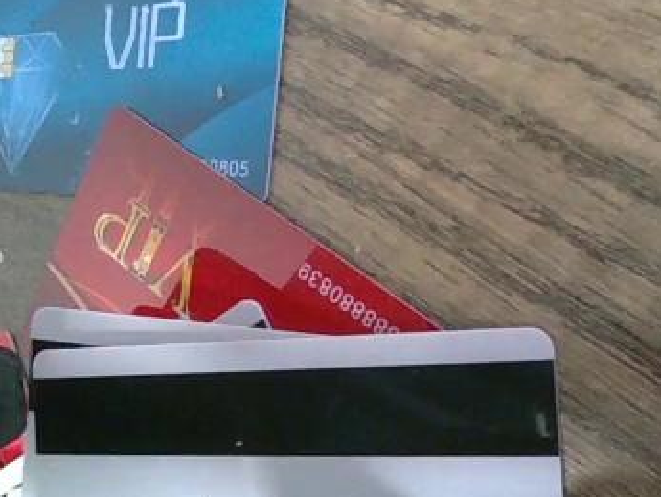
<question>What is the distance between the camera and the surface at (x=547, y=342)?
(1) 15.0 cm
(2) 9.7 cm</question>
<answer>2</answer>
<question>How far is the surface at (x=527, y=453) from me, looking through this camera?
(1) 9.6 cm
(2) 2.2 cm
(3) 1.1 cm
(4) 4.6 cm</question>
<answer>1</answer>
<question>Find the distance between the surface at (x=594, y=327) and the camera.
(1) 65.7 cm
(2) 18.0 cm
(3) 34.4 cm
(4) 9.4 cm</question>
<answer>4</answer>
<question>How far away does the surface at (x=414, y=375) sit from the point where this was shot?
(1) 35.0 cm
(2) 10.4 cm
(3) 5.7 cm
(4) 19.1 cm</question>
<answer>2</answer>
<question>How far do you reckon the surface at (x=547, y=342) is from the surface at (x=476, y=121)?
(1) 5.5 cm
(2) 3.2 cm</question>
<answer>2</answer>
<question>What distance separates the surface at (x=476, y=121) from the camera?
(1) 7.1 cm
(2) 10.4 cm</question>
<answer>2</answer>
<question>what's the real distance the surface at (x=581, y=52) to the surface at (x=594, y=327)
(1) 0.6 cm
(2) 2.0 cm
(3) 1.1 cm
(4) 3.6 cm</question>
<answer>4</answer>
